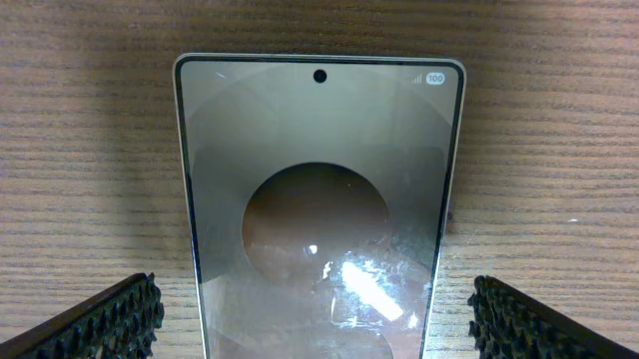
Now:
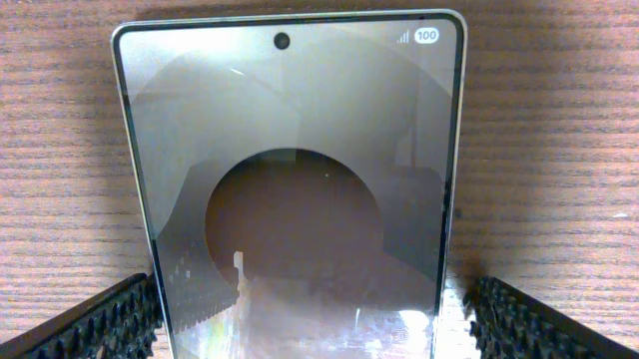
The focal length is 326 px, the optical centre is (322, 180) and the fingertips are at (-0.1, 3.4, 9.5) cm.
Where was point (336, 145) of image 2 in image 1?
[358, 161]
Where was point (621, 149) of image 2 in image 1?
[575, 168]
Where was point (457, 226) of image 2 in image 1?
[449, 227]
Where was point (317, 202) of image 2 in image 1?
[338, 207]
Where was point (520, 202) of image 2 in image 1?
[498, 209]
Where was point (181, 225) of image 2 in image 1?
[220, 224]
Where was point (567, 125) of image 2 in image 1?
[535, 149]
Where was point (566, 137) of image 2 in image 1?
[534, 158]
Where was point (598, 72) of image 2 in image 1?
[561, 109]
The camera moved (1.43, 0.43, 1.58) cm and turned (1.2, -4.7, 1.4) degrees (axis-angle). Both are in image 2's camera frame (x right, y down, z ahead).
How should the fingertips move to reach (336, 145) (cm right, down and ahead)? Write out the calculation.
Match in image 1: (358, 161)
Lens distortion: small
Corrected for the turn = (358, 161) rotated by (-1.2, 4.7, -1.4) degrees = (385, 166)
Shift in x = 385 - 336 = 49 px
Pixels from centre = 385 - 322 = 63 px
Depth = (focal length × move right - pixels from centre × move ahead) / shift = (326 × 1.43 - 63 × 1.58) / 49 = (466.18 - 99.54) / 49 = 366.64 / 49 = 7.5 cm
Right of the camera = (x - centre x) × depth / focal length = (336 - 322) × 7.5 / 326 = 0.3 cm
Down from the camera = (y - centre y) × depth / focal length = (145 - 180) × 7.5 / 326 = -0.8 cm
Offset = (right, down, depth) - fingertips = (0.3, -0.8, 7.5) - (-0.1, 3.4, 9.5) = (0.4, -4.2, -2.0) cm
Between the fingers? no
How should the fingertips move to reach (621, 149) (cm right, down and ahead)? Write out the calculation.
Match in image 1: (575, 168)
Lens distortion: small
Corrected for the turn = (575, 168) rotated by (-1.2, 4.7, -1.4) degrees = (620, 167)
Shift in y = 167 - 149 = 18 px
Pixels from centre = 167 - 180 = -13 px
Depth = (focal length × move down - pixels from centre × move ahead) / shift = (326 × 0.43 - (-13) × 1.58) / 18 = (140.18 - (-20.54)) / 18 = 160.72 / 18 = 8.9 cm
Right of the camera ≈ 8.3 cm
Down from the camera ≈ -0.9 cm
Offset = (right, down, depth) - fingertips = (8.3, -0.9, 8.9) - (-0.1, 3.4, 9.5) = (8.4, -4.3, -0.6) cm
Between the fingers? no
